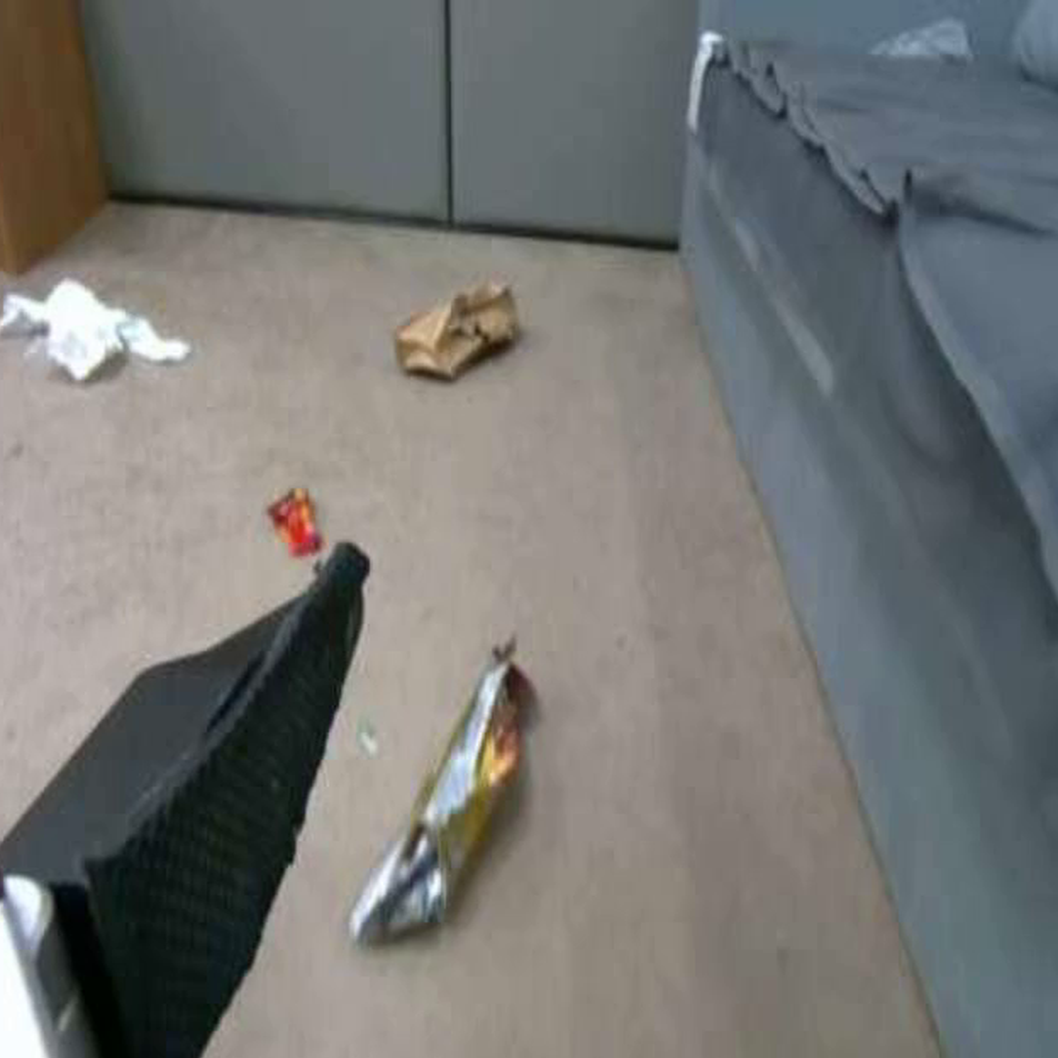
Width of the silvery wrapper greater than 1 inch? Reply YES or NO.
YES

